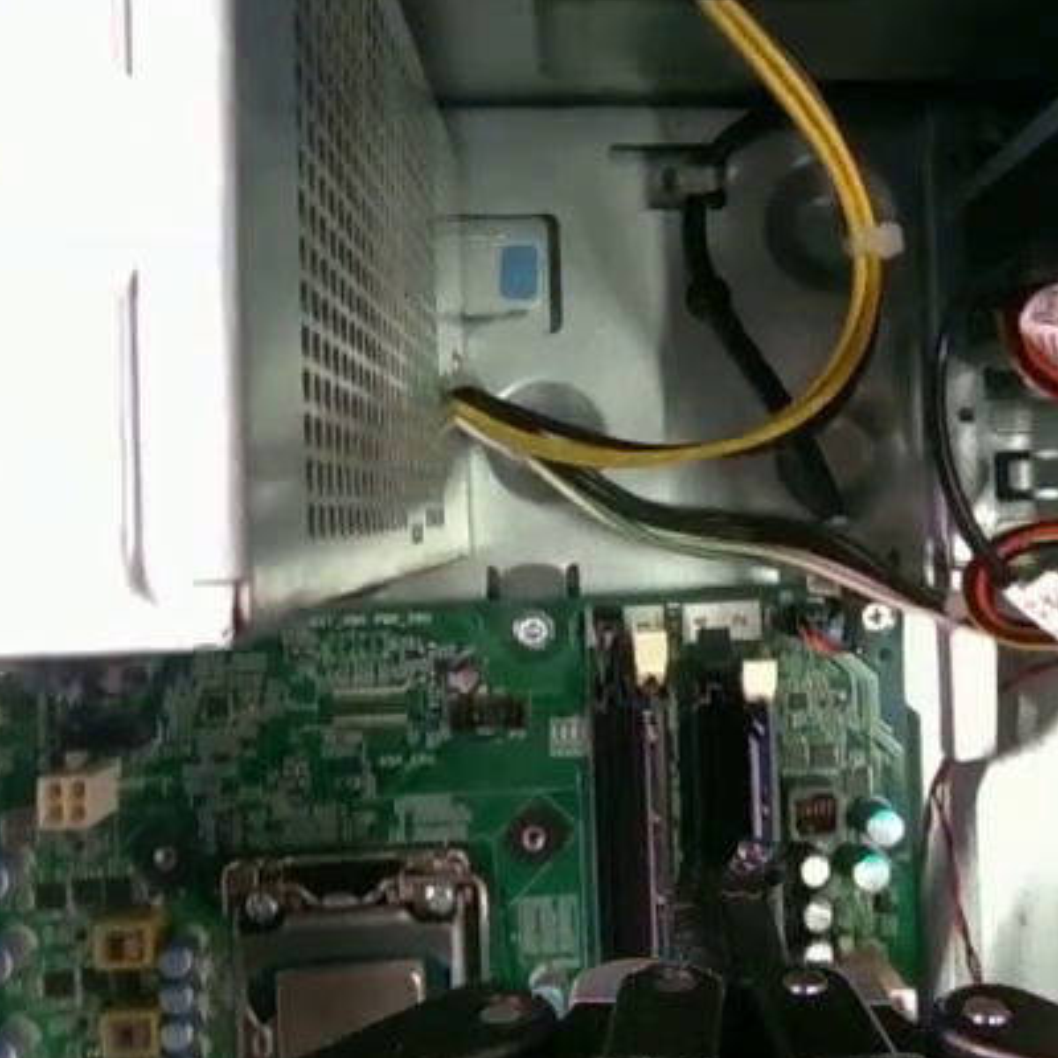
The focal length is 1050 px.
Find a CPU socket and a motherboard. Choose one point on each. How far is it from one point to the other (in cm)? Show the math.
CPU socket: pixel (345, 937), depth: about 21.1 cm
Motherboard: pixel (115, 890), depth: about 21.2 cm
Offset across the image: about 4.8 cm
Depth offset = 21.2 - 21.1 = 0.1 cm
Distance = sqrt(offset across the image^2 + depth offset^2) = sqrt(4.8^2 + 0.1^2) = 4.8 cm
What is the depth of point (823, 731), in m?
0.223
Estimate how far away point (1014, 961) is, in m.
0.238
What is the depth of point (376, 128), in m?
0.139
